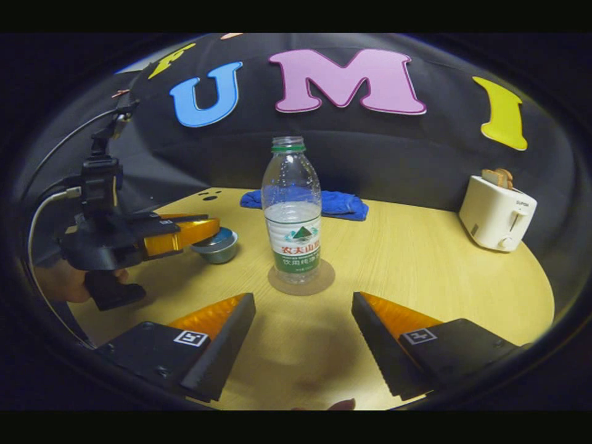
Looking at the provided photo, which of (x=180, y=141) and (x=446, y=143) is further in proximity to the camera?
(x=180, y=141)

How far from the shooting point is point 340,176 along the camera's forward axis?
22.32 inches

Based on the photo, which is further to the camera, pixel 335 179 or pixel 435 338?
pixel 335 179

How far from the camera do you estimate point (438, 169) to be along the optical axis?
0.432 m

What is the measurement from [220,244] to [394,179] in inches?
18.89

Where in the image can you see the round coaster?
[303,288]

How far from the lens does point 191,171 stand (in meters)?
0.767

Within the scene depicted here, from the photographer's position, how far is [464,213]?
38.8 cm

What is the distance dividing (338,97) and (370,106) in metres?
0.084

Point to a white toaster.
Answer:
(497,213)

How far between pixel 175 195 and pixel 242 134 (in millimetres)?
468

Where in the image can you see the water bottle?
(293,209)

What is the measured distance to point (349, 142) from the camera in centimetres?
49.4

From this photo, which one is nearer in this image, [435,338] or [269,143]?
[435,338]

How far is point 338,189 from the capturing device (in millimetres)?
593

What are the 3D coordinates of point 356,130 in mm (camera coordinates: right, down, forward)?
(154, -274, 466)

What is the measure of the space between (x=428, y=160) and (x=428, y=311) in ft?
1.430

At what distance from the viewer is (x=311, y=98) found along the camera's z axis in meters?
0.443

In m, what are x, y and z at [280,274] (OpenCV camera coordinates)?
(-0.021, 0.077, 0.258)

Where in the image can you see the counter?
[436,265]

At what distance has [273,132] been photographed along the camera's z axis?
55.0 cm

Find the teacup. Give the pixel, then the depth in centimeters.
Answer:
[216,246], 28.1 centimeters
